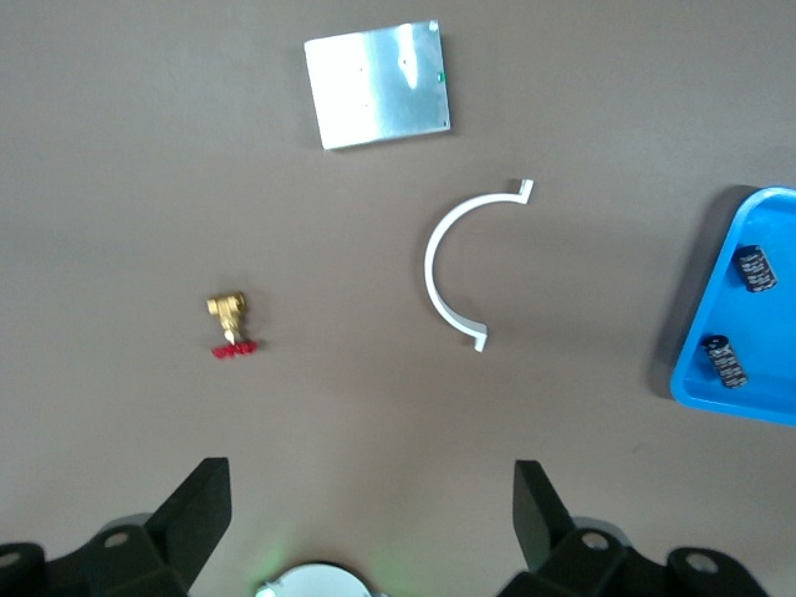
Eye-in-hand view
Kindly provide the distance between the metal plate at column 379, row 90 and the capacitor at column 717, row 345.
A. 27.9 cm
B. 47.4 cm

B

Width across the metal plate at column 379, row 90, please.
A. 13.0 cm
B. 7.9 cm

A

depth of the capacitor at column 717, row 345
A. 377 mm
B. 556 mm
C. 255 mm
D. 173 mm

B

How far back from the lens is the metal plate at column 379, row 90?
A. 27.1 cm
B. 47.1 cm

B

